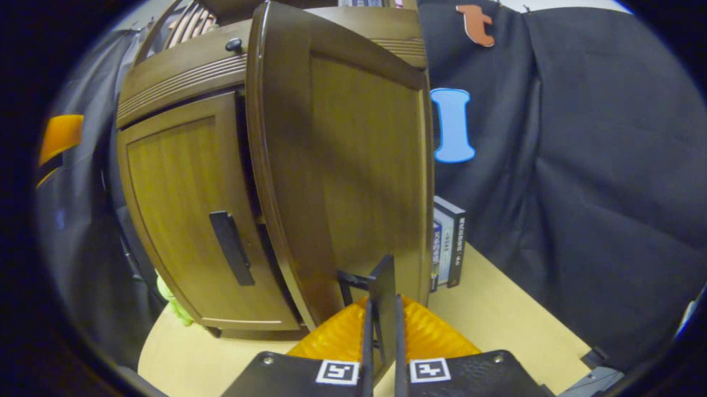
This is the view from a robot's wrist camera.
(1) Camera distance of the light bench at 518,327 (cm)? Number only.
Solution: 34.9
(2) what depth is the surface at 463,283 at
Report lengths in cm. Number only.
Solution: 58.1
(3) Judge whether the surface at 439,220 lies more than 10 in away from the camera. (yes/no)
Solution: Yes.
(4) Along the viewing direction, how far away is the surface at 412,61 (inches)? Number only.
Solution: 10.4
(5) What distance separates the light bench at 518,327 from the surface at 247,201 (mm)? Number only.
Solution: 625
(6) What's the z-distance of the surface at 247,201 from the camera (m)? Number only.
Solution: 0.302
